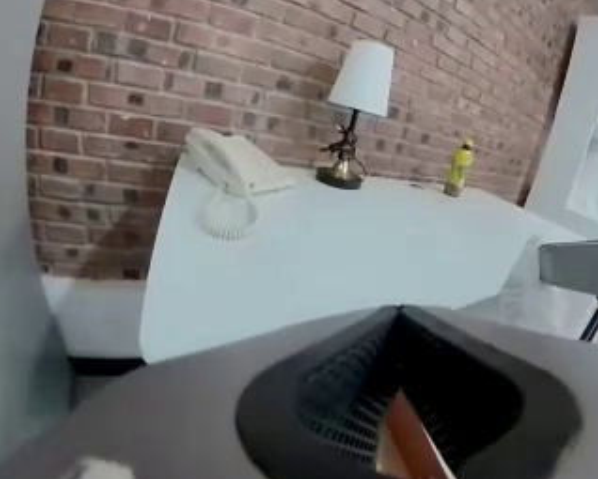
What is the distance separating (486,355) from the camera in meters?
0.067

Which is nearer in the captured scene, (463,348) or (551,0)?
(463,348)

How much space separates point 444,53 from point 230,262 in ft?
3.244

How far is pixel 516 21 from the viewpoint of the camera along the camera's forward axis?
2.490ft

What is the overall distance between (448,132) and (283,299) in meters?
0.998

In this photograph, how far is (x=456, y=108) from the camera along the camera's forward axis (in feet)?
2.986

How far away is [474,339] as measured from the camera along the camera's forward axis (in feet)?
0.253

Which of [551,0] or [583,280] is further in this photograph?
[551,0]

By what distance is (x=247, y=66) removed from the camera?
2.166 ft

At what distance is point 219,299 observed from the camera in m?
0.319

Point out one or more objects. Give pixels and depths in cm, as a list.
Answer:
- desk (311, 248): 44.6 cm

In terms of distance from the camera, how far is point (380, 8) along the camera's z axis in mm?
642

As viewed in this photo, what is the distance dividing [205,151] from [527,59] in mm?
1500

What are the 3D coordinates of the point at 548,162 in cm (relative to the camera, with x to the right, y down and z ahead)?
(143.9, -40.1, 117.8)

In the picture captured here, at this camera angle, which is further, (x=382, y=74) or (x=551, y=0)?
(x=551, y=0)

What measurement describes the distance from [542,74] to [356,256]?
5.240 ft

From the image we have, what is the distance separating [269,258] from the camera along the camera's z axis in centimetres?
40.5

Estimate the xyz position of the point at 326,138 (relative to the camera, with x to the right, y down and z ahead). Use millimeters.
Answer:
(72, -305, 827)
